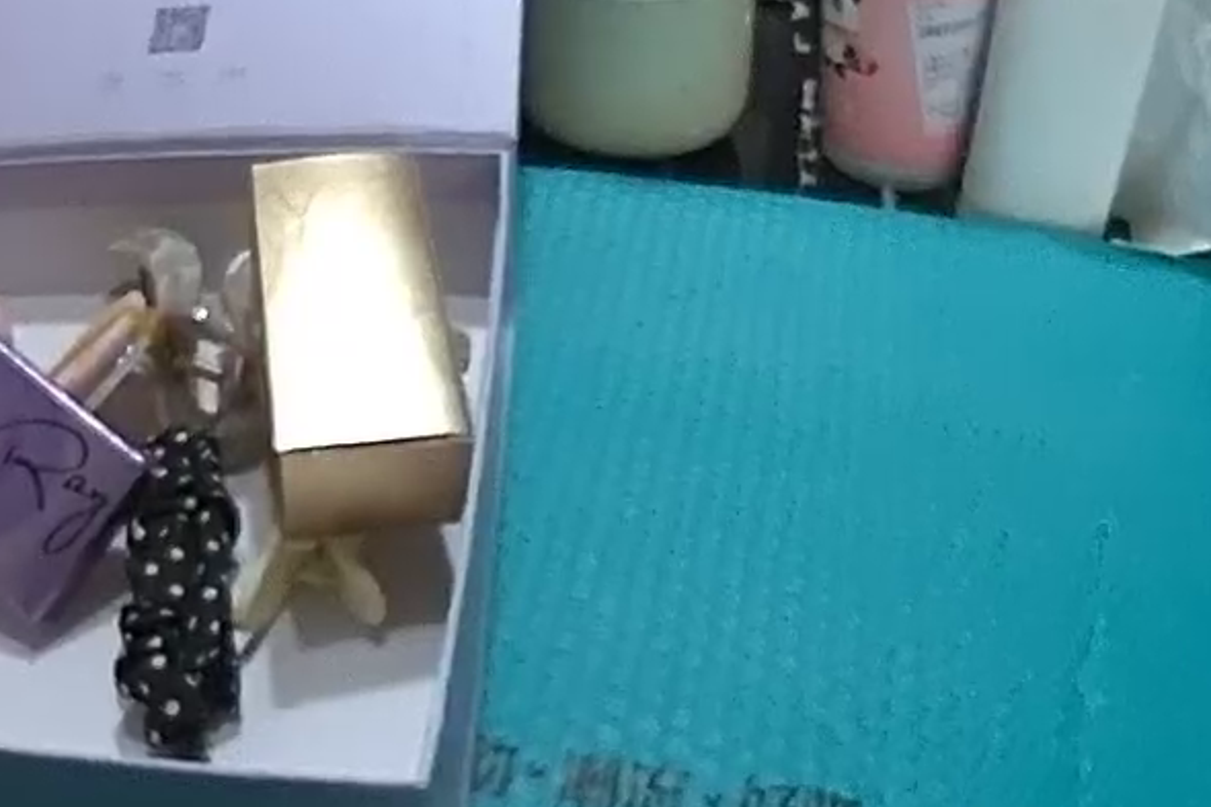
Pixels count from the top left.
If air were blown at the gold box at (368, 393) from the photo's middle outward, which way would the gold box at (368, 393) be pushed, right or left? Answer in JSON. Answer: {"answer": "left"}
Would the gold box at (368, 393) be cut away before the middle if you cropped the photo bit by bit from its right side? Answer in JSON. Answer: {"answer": "no"}
